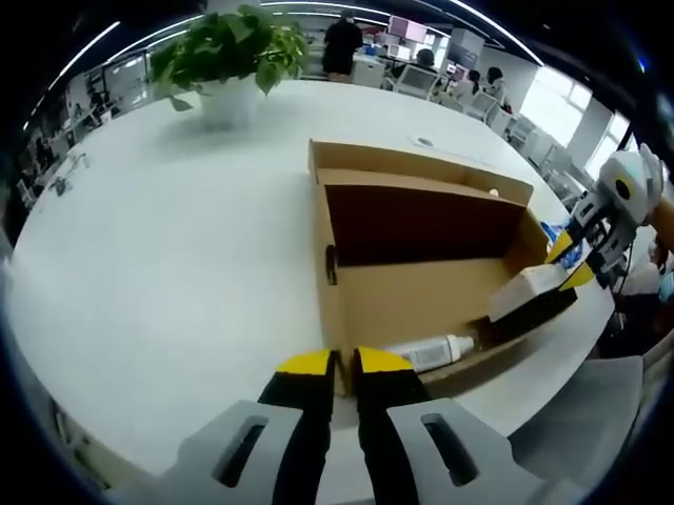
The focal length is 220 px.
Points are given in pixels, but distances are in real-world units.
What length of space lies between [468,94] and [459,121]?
2.392 meters

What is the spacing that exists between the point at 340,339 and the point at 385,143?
1.456 ft

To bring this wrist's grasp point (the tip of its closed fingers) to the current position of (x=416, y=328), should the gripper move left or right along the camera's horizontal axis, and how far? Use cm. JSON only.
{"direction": "right", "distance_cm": 6.9}

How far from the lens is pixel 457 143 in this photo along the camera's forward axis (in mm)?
558

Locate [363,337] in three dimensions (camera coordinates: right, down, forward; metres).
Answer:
(0.016, 0.074, 0.180)

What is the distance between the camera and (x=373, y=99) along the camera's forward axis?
26.52 inches

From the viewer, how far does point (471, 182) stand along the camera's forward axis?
1.168 ft

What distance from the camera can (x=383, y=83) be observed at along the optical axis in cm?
225.4

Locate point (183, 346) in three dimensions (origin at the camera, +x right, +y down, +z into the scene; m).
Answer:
(-0.153, 0.091, 0.155)

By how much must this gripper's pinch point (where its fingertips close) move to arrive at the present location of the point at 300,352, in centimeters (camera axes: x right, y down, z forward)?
(-3.7, 3.9, 5.4)

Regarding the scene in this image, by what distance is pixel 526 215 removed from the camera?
23.7 cm

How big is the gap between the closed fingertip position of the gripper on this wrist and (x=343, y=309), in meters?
0.071

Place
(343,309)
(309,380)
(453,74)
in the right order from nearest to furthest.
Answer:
(309,380), (343,309), (453,74)

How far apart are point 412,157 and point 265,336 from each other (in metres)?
0.331

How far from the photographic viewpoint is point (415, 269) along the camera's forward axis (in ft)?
0.776

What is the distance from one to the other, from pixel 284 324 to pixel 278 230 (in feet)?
0.367

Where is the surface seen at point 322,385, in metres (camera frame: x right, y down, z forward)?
(-0.009, 0.054, 0.076)

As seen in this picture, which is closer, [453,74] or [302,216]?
[302,216]

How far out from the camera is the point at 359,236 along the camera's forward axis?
0.216 meters

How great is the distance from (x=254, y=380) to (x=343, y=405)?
79mm

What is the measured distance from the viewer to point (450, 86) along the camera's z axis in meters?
2.644

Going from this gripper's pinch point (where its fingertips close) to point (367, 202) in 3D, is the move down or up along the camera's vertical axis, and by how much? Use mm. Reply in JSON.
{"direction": "up", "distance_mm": 93}

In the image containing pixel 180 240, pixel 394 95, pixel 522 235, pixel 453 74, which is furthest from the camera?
pixel 453 74

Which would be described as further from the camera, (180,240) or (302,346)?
(180,240)

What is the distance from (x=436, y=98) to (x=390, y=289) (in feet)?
12.174

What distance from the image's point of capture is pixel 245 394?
146 millimetres
